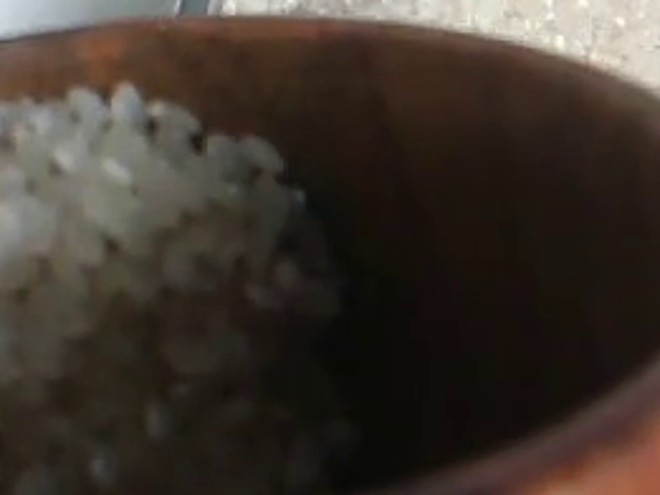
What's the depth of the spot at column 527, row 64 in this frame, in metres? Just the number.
0.101

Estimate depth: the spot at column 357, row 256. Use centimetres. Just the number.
11.4

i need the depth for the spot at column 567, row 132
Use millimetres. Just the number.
99

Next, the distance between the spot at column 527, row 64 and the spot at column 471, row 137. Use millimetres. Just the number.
8

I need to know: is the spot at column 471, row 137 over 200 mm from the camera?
no

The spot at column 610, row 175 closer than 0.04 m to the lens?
no

